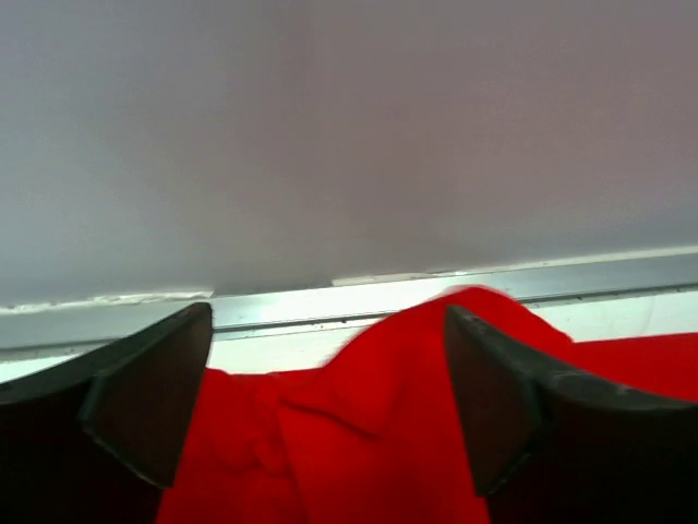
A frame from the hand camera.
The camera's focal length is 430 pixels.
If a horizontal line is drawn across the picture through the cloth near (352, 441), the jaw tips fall above it.
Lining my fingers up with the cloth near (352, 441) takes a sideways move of 1 centimeter to the right.
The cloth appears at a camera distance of 20 centimeters.
